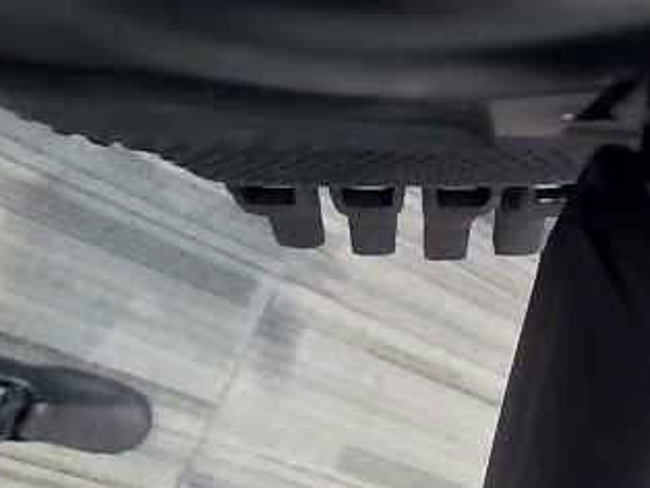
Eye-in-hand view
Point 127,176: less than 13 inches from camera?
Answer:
No.
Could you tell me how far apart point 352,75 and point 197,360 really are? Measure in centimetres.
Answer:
61.4
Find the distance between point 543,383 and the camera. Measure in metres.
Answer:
0.058
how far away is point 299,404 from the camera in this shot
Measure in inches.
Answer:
26.3
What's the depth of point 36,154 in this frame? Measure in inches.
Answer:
23.3
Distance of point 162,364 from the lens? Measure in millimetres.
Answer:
634
